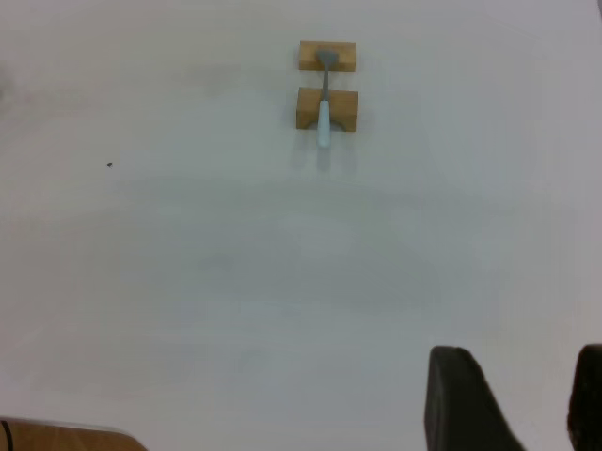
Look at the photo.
(1) Distance of pixel 179,294 relative to pixel 478,105, in centimeters? Round it. Don't use digits.
Solution: thirty-six centimetres
(2) Please compute the straight-line distance between pixel 528,131 and pixel 466,147. (Unit: centimeters) Round it. Don't use digits.
Solution: seven centimetres
(3) Measure how far pixel 293,351 and pixel 288,21 are from each other. (Unit: centimeters) Round it. Don't use digits.
Solution: thirty-nine centimetres
(4) between pixel 528,131 and pixel 179,294 which is further from camera
Solution: pixel 528,131
